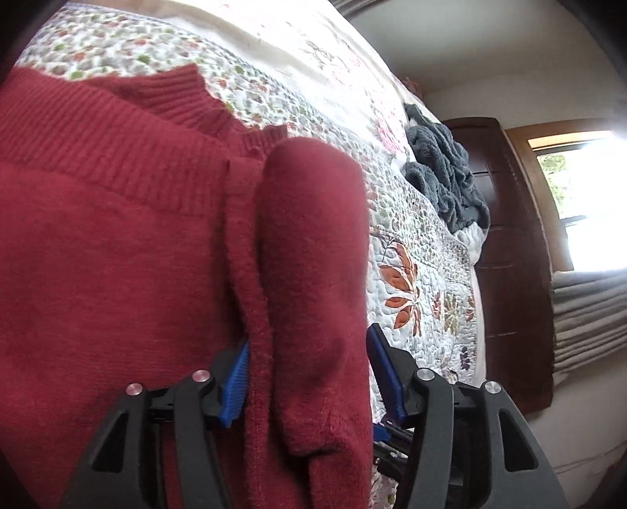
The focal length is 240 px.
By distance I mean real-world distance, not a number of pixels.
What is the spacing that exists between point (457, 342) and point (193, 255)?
2.627 ft

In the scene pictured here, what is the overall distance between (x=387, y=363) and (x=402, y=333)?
0.237 m

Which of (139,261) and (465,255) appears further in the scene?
(465,255)

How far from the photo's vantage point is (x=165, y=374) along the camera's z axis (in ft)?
0.276

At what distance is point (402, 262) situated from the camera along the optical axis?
1.111ft

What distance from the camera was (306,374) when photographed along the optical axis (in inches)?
3.91

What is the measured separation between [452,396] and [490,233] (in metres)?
1.276

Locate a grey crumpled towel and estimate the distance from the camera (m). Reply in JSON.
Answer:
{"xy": [442, 176], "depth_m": 0.702}

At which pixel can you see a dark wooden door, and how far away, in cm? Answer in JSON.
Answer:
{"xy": [506, 235], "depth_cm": 94.0}

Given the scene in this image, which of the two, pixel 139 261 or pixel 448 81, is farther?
pixel 448 81

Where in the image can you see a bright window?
(580,176)

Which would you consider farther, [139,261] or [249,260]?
[249,260]

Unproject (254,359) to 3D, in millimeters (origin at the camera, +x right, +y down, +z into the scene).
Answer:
(-26, 41, 99)

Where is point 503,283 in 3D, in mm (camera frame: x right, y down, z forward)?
(929, 84, 904)

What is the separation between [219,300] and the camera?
0.382 feet

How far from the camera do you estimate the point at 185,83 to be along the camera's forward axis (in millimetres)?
121

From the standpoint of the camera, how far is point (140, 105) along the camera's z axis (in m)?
0.097

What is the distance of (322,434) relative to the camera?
8.8 centimetres

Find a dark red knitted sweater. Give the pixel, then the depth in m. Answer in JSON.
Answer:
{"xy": [117, 255], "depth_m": 0.079}

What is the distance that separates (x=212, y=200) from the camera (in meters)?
0.127

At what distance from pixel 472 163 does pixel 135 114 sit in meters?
1.532
